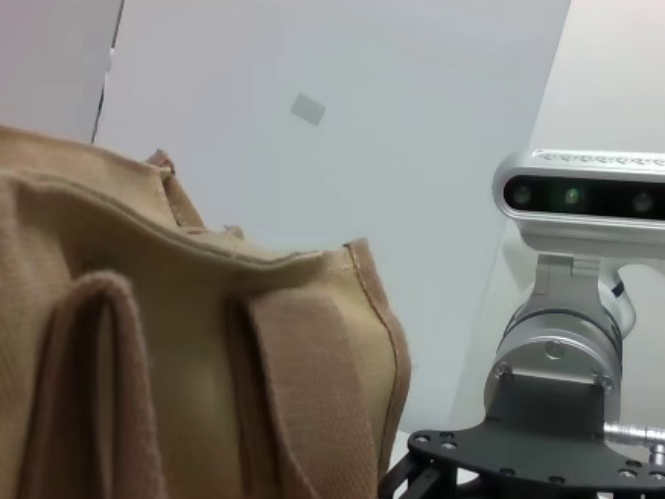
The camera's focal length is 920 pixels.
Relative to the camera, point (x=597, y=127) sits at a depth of 162.1 centimetres.
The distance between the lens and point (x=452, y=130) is 80.0 centimetres.
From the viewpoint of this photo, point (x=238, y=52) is 84.6 centimetres away.
